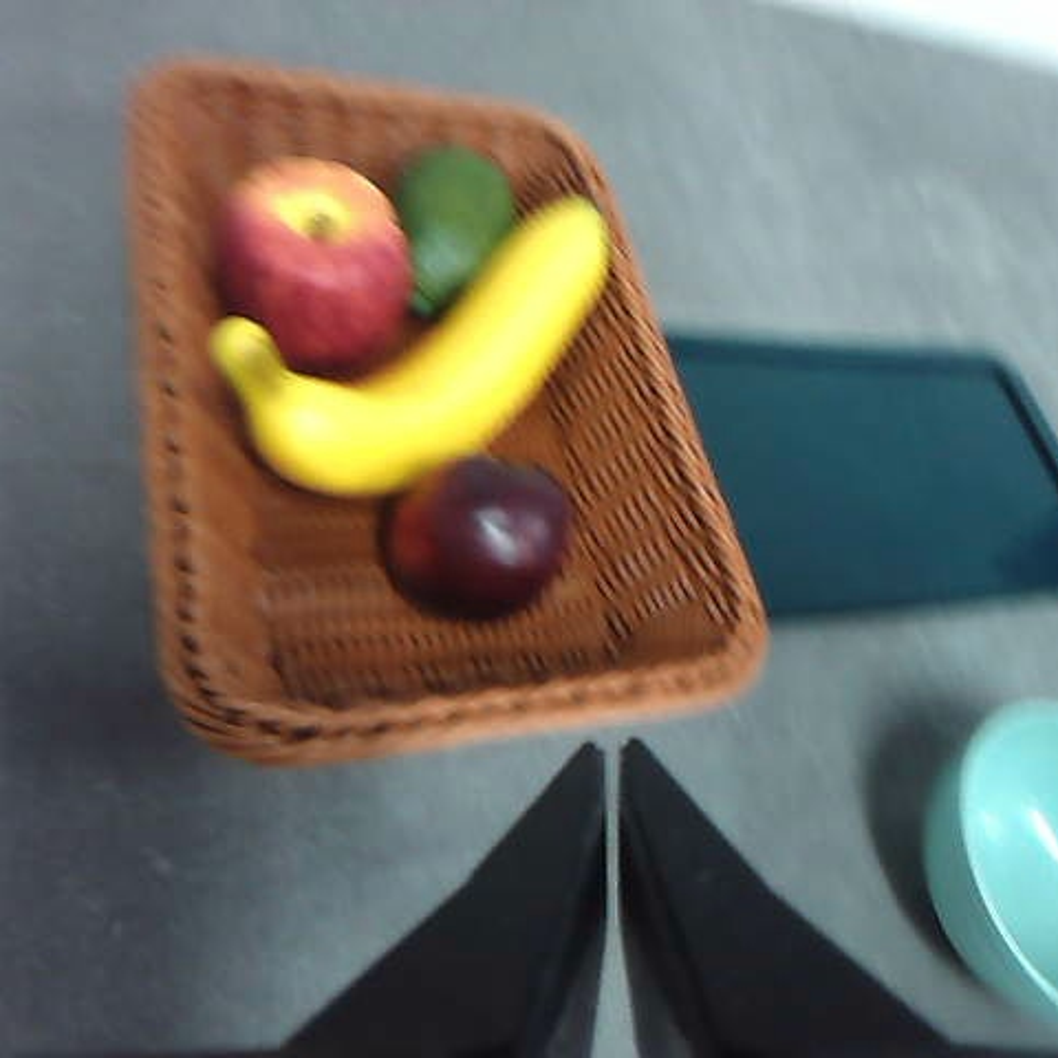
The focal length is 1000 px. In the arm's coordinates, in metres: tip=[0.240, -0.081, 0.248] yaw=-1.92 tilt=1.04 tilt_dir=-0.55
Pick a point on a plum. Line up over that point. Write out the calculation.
Plum: at (477, 536)
Going straight down, the gripper lands: below the image
Offset right in the image ≈ 0.005 m
Offset up in the image ≈ 0.145 m
Image right, in the arm's axes = (cos(yaw), sin(yaw)) = (cos(-1.92), sin(-1.92)) = (-0.342, -0.940)
Image up, in the arm's axes = (-sin(yaw), cos(yaw)) = (0.940, -0.342)
Move = offset right × image right + offset up × image up = 0.005 × (-0.342, -0.940) + 0.145 × (0.940, -0.342) = (0.135, -0.054) m
Target = tip + move = (0.240, -0.081) + (0.135, -0.054) = (0.375, -0.135) m
Length of the move = √(0.135² + (-0.054)²) = 0.145 m
Lined up before moving (within 0.02 m)? 0.145 ≥ 0.02, so no
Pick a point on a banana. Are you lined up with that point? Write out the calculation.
Banana: at (424, 371)
Going straight down, the gripper lands: below the image
Offset right in the image ≈ -0.021 m
Offset up in the image ≈ 0.223 m
Image right, in the arm's axes = (cos(yaw), sin(yaw)) = (cos(-1.92), sin(-1.92)) = (-0.342, -0.940)
Image up, in the arm's axes = (-sin(yaw), cos(yaw)) = (0.940, -0.342)
Move = offset right × image right + offset up × image up = -0.021 × (-0.342, -0.940) + 0.223 × (0.940, -0.342) = (0.217, -0.057) m
Target = tip + move = (0.240, -0.081) + (0.217, -0.057) = (0.457, -0.138) m
Length of the move = √(0.217² + (-0.057)²) = 0.224 m
Lined up (within 0.02 m)? 0.224 ≥ 0.02, so no
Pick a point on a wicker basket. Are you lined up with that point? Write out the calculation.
Wicker basket: at (653, 640)
Going straight down, the gripper lands: below the image
Offset right in the image ≈ 0.082 m
Offset up in the image ≈ 0.144 m
Image right, in the arm's axes = (cos(yaw), sin(yaw)) = (cos(-1.92), sin(-1.92)) = (-0.342, -0.940)
Image up, in the arm's axes = (-sin(yaw), cos(yaw)) = (0.940, -0.342)
Move = offset right × image right + offset up × image up = 0.082 × (-0.342, -0.940) + 0.144 × (0.940, -0.342) = (0.107, -0.126) m
Target = tip + move = (0.240, -0.081) + (0.107, -0.126) = (0.347, -0.207) m
Length of the move = √(0.107² + (-0.126)²) = 0.165 m
Lined up (within 0.02 m)? 0.165 ≥ 0.02, so no
